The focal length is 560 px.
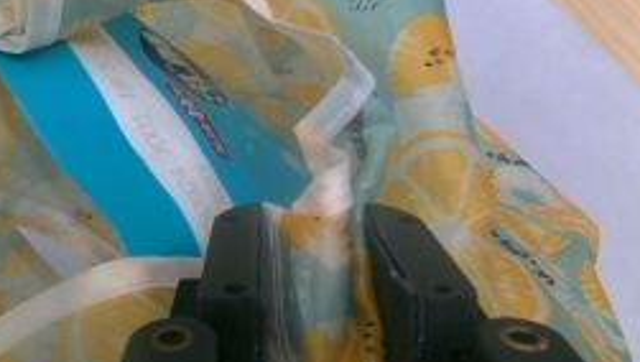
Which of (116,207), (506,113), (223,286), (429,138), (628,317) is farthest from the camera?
(506,113)

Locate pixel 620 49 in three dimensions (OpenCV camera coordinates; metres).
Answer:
(0.202, -0.088, 0.402)

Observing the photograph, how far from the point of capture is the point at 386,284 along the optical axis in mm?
83

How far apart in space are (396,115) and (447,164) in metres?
0.02

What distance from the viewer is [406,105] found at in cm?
13.0

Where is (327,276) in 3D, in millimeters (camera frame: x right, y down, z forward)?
(1, 16, 90)

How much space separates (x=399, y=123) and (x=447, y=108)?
11 millimetres

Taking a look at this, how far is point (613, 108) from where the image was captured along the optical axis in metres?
0.38

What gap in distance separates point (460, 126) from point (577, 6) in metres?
0.34

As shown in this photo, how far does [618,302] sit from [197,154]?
1.041ft

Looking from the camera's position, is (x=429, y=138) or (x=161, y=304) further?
(x=429, y=138)

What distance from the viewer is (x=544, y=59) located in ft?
1.28

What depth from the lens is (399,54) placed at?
141 mm

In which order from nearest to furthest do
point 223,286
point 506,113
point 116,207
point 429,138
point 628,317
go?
point 223,286
point 116,207
point 429,138
point 628,317
point 506,113

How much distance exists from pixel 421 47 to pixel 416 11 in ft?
0.04

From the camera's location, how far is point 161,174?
4.16 inches

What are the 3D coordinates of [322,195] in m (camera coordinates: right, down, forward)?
(0.000, 0.003, 0.100)

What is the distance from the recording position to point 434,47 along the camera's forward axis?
0.459ft

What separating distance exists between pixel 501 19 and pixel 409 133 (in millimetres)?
308

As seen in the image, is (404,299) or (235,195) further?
(235,195)

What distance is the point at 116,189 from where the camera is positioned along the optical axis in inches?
3.91

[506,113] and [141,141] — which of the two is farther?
[506,113]

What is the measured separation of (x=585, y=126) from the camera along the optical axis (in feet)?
1.24
